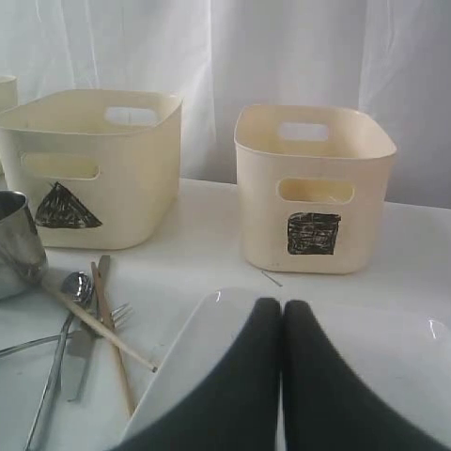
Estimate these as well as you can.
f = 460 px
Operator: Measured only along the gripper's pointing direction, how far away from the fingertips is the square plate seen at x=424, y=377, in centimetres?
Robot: approx. 21.9 centimetres
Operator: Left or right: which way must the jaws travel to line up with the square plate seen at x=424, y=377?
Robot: right
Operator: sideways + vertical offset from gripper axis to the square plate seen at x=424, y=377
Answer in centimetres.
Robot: right 12.4 centimetres, down 20.4 centimetres
